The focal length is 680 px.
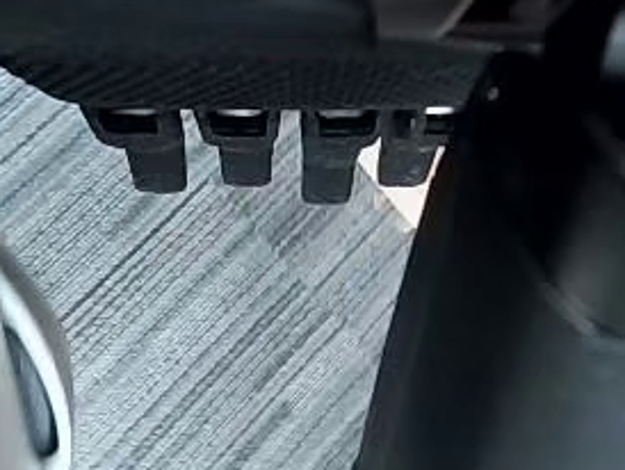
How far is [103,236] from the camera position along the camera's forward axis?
581mm

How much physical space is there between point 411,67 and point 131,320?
544mm

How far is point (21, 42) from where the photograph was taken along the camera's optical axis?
2.52 inches

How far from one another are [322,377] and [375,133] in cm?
53.2

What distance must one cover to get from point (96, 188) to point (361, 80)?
54.7 cm

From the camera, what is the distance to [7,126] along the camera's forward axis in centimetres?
57.0

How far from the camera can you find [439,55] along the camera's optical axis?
0.064m

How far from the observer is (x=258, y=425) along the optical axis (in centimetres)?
60.2

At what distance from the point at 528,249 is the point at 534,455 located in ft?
0.054

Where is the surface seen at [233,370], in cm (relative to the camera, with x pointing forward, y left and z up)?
(60.2, 7.1, -12.1)

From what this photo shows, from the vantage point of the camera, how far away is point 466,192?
0.191 feet

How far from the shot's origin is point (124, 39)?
63 millimetres

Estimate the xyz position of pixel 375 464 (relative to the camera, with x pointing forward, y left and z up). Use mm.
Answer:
(69, -7, -24)

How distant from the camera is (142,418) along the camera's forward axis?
0.567 meters

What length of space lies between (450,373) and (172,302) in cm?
55.2

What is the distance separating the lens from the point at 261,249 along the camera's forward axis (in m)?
0.627

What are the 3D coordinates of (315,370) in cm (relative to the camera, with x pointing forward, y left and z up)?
(63.0, -0.3, -12.6)

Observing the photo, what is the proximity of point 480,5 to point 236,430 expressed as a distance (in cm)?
57.8
